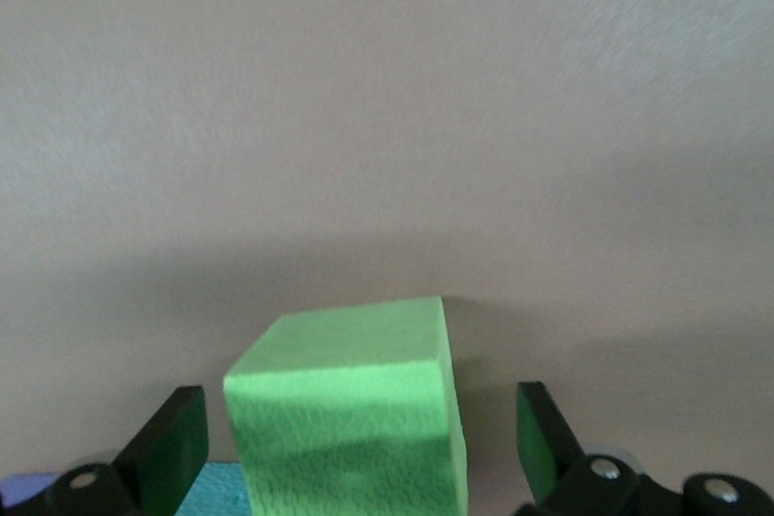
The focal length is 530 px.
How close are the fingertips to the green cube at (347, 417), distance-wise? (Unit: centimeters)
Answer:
3.8 cm
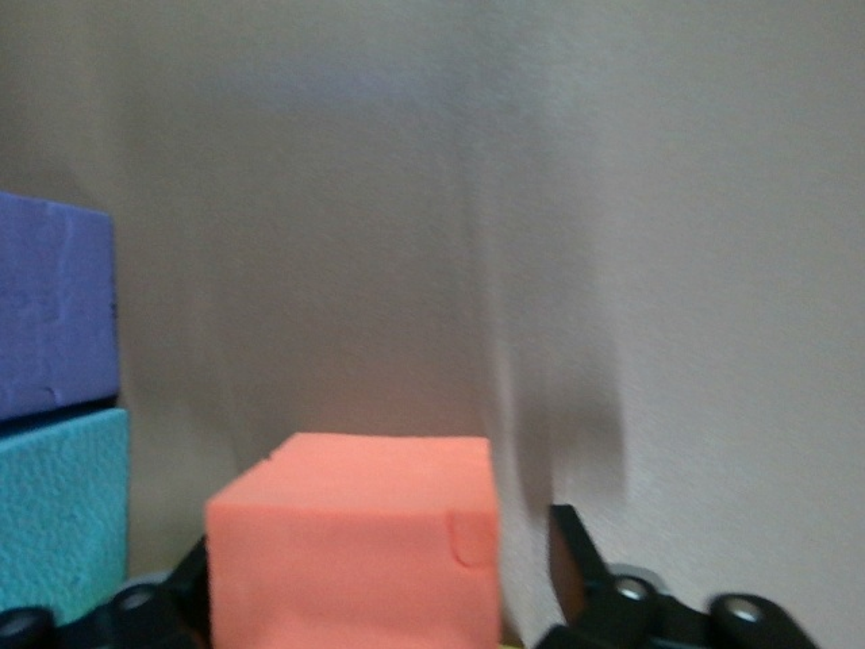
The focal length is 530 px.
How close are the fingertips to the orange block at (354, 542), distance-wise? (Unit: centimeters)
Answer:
6.2 cm
